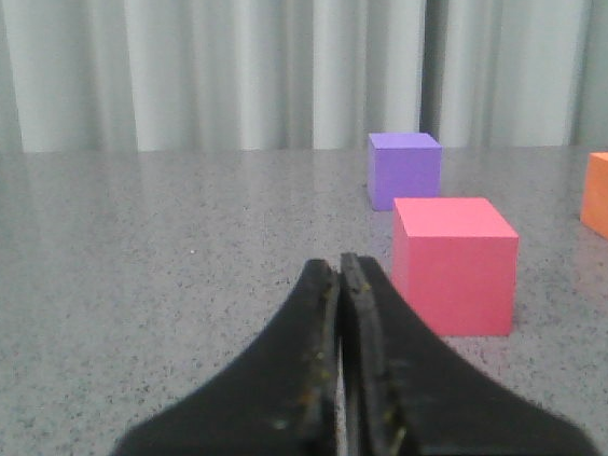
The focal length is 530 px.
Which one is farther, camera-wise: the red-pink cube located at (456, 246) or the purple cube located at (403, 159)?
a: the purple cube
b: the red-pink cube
a

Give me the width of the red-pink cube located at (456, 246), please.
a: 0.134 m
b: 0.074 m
b

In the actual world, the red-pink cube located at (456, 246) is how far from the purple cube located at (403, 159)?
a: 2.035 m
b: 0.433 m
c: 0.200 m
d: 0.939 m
c

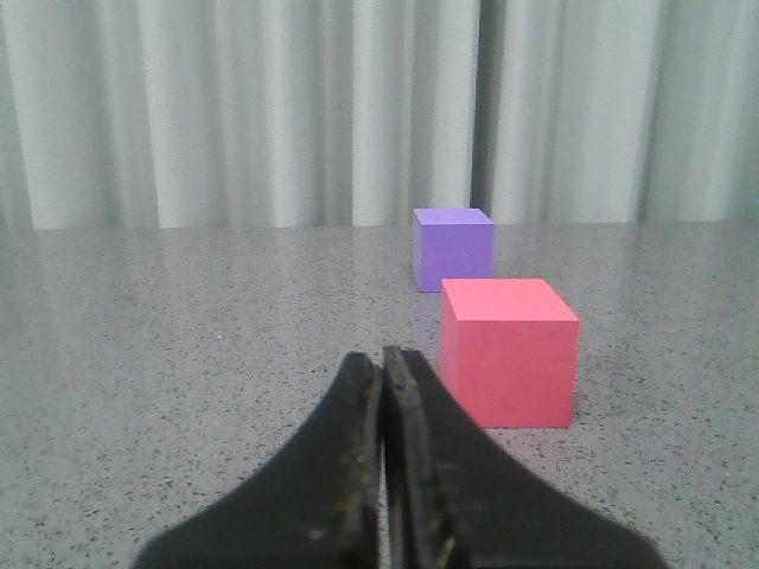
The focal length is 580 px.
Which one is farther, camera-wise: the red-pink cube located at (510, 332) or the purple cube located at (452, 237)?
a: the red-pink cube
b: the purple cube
b

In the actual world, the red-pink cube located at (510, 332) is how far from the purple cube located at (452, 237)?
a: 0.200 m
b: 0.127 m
a

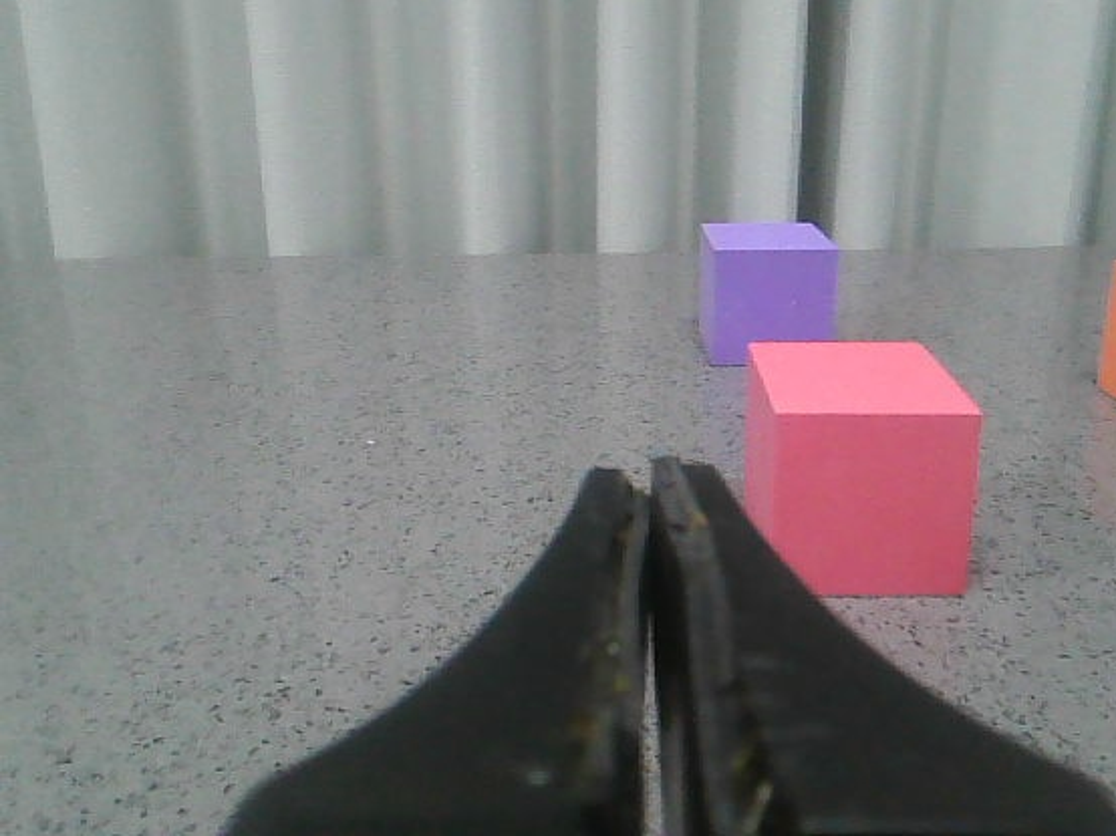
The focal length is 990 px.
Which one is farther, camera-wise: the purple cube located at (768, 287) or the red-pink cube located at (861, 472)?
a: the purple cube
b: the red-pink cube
a

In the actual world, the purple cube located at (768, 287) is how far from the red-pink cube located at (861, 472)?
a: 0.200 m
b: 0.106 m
a

